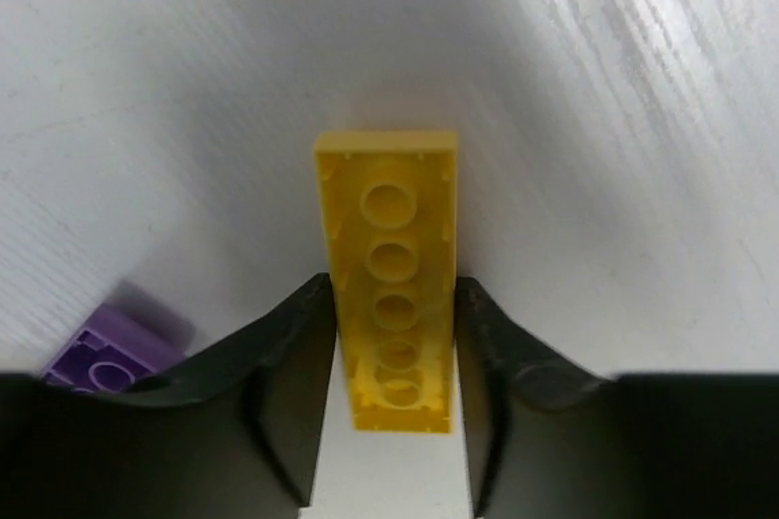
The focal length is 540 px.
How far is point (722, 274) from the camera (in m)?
0.142
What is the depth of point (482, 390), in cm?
8.3
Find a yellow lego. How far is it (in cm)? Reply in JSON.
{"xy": [387, 183], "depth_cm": 12.3}
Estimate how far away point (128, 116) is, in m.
0.130
